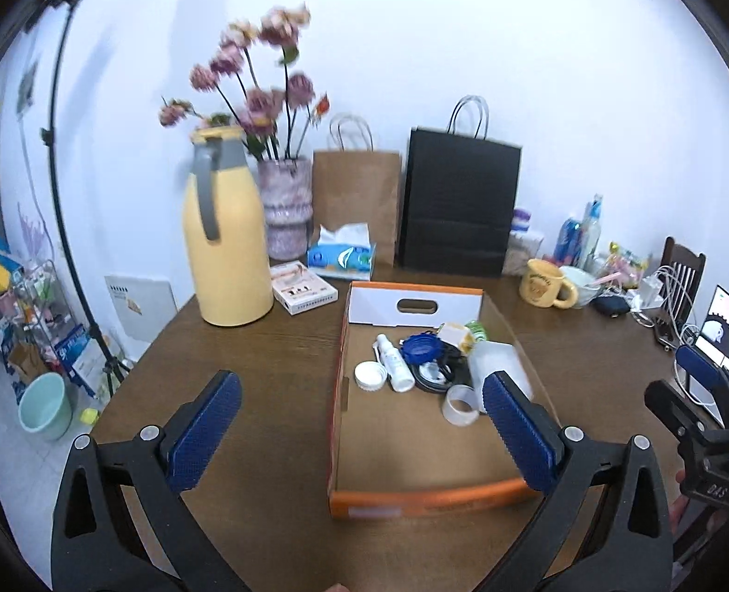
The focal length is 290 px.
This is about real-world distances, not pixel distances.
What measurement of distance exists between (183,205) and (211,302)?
159 mm

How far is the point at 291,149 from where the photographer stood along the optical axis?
0.628 meters

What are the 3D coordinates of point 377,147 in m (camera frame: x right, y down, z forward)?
(0.032, -0.357, 0.624)

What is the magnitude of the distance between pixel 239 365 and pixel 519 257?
65.9 cm

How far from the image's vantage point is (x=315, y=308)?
49.9 cm

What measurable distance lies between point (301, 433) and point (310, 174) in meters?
0.534

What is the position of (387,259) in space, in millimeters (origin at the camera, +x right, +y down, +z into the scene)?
(56, -86, 675)

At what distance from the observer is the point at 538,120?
549 millimetres

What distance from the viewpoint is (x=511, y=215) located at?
58.6 centimetres

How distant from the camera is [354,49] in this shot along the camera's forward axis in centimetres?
49.4

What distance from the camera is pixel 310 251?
0.581 metres

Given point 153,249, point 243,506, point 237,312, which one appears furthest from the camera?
point 153,249

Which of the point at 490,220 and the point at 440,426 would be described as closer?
the point at 440,426

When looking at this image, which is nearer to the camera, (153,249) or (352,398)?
(352,398)

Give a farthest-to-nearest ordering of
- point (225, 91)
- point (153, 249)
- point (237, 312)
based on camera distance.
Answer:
1. point (153, 249)
2. point (225, 91)
3. point (237, 312)

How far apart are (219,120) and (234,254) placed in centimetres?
34.1

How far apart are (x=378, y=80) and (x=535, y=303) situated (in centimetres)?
62.4

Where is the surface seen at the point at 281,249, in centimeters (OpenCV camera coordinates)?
(-19.6, -10.9, 65.3)

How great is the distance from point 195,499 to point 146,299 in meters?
0.990

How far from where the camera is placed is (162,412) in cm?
27.5

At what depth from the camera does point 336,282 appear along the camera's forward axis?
0.587 meters

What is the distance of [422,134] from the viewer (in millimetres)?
518

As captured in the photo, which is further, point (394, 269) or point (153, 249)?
point (153, 249)
